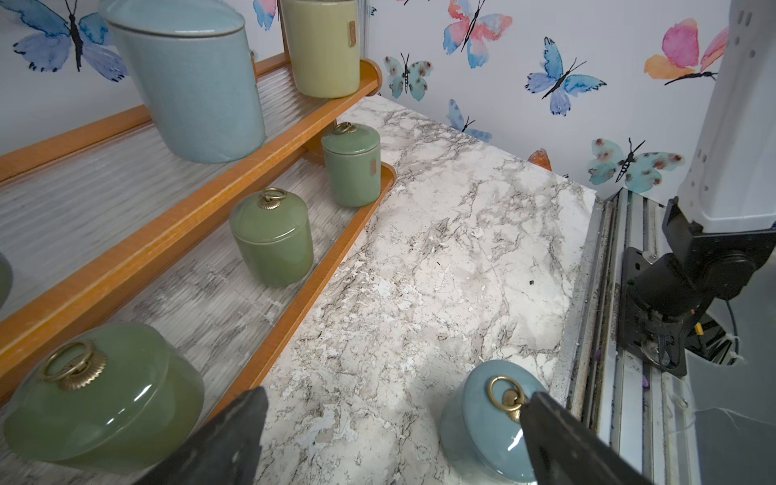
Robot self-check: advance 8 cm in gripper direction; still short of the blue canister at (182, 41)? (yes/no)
Yes.

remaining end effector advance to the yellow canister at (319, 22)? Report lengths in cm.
Depth-wise, along the approach, the yellow canister at (319, 22) lies in front of the fingers by 25.6 cm.

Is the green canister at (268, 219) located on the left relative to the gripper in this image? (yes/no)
Yes.

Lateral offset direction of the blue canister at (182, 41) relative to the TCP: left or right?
The blue canister at (182, 41) lies to the gripper's left.

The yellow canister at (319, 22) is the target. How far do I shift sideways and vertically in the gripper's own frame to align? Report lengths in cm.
In the gripper frame, pointing the fingers straight at the yellow canister at (319, 22) calls for a shift of 6.8 cm left and 14.9 cm up.

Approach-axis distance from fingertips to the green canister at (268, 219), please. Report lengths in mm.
Measured along the approach axis, the fingertips are short of the green canister at (268, 219) by 182 mm.

